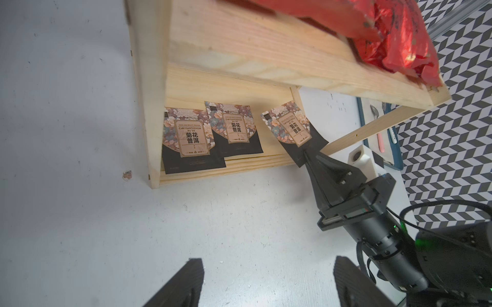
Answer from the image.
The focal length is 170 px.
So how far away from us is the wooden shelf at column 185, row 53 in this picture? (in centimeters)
6.0
